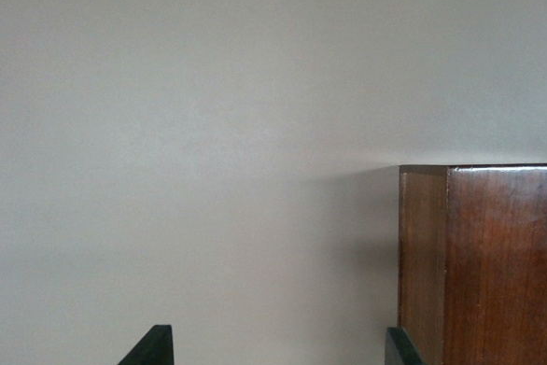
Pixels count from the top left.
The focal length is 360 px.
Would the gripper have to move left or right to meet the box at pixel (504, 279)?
Should be right.
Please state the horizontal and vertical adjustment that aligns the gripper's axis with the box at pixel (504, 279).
Shift 23.1cm to the right and 3.4cm down.
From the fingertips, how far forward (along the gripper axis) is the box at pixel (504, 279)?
The box at pixel (504, 279): 22.5cm.
